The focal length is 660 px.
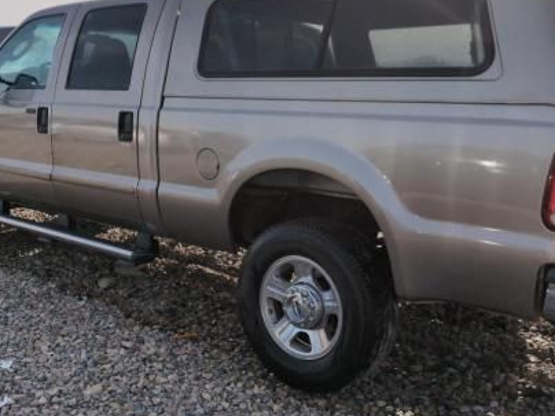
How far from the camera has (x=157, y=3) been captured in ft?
13.0

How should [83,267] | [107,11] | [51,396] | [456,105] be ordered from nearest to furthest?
1. [456,105]
2. [51,396]
3. [107,11]
4. [83,267]

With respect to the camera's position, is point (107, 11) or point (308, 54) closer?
point (308, 54)

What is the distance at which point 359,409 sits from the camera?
10.4 feet

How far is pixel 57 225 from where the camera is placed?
191 inches

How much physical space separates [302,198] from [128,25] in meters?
1.63

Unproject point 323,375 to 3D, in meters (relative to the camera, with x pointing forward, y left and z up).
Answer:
(3.12, -0.21, -0.78)

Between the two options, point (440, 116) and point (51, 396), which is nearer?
point (440, 116)

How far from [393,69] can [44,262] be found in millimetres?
3532

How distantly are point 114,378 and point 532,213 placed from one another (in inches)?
86.3

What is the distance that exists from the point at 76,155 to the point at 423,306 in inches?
100.0

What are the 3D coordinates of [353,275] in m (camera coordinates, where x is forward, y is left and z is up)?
(2.99, -0.34, -0.30)

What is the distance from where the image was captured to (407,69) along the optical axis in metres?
2.90

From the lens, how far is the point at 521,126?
255 cm

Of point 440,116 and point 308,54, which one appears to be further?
point 308,54

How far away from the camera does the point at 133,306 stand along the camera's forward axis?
4.39 metres

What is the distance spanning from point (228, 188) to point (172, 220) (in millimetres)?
570

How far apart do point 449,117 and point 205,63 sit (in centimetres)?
153

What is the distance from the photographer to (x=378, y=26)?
301 centimetres

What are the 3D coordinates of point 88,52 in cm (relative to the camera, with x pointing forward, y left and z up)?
(442, 129, 106)

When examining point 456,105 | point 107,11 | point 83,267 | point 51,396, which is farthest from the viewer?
point 83,267

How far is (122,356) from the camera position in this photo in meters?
3.66

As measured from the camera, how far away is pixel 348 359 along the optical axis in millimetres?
3029
